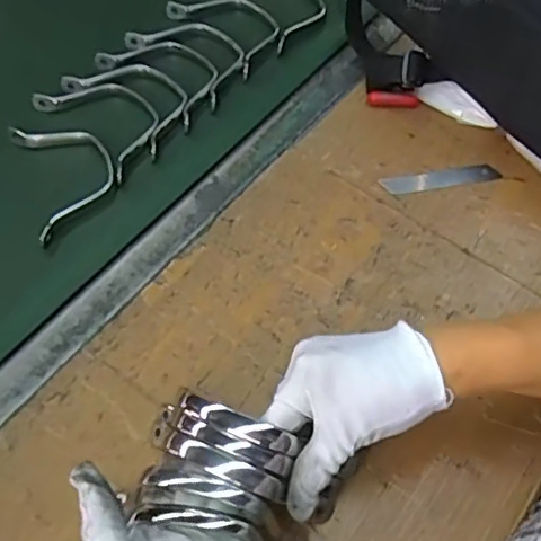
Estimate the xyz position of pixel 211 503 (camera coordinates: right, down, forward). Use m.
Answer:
(-0.032, 0.128, 0.367)

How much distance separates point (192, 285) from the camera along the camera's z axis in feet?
1.70

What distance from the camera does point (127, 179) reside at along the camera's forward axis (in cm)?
56.7

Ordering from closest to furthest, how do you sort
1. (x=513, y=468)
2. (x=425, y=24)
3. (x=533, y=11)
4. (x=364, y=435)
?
(x=364, y=435)
(x=513, y=468)
(x=533, y=11)
(x=425, y=24)

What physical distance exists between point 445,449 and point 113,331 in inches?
9.97

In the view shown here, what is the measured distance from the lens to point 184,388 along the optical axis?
18.43 inches

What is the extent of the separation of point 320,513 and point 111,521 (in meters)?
0.14

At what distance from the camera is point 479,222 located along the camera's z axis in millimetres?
537

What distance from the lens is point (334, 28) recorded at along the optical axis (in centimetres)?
65.1

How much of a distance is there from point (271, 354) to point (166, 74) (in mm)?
301

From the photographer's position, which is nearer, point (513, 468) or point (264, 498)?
point (264, 498)

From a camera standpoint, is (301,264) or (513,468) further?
(301,264)

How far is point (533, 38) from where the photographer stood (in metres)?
0.49

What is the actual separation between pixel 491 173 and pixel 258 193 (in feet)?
0.67

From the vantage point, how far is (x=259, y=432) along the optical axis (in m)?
0.38

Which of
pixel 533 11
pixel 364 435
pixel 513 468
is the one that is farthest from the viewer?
pixel 533 11

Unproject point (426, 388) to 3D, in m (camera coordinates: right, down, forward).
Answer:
(0.089, 0.067, 0.369)

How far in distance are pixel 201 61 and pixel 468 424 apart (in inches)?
16.24

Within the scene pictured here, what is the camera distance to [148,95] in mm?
621

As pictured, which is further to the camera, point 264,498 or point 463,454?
point 463,454

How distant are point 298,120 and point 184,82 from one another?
0.12m

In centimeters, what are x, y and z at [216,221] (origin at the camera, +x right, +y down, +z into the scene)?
(-4.4, -4.1, 54.8)

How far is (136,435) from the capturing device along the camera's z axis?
45.3 centimetres
